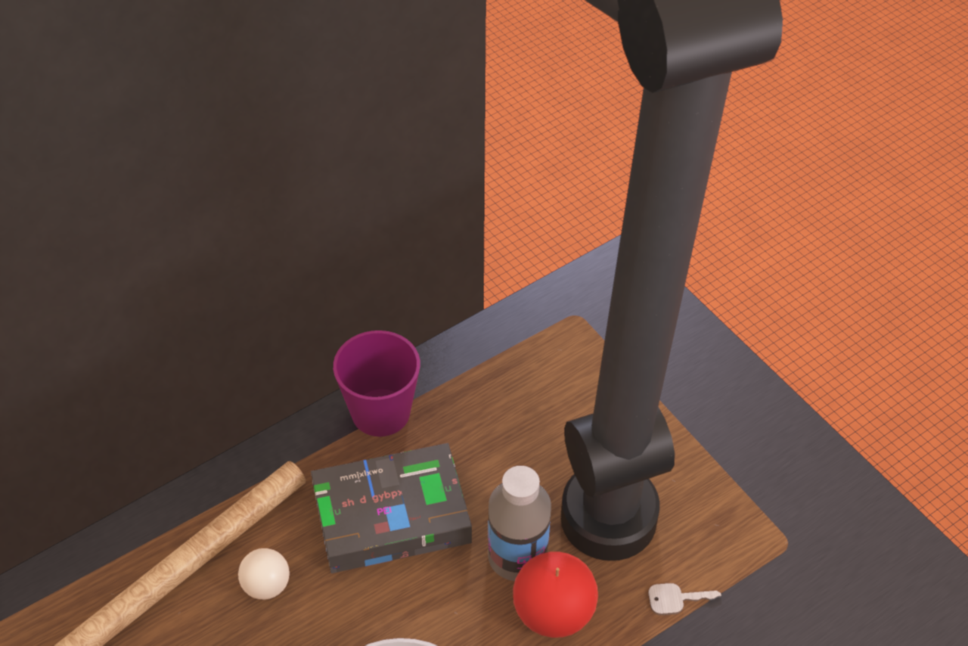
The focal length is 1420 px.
Prompt: How much is the distance from the key at pixel (x=674, y=598) to the cup at pixel (x=377, y=377)? Use metres. Round it. Return JSON.
Response: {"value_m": 0.3}

Prompt: depth of the ball at pixel (x=263, y=573)
Use metres. Round it. Return JSON.
Response: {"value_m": 1.2}

Prompt: depth check: the bottle at pixel (x=517, y=522) beyond the spot at (x=568, y=413)? Return JSON.
Response: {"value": false}

Prompt: Need depth of the cup at pixel (x=377, y=377) from the camera. Use metres. Round it. Return JSON.
Response: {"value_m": 1.3}

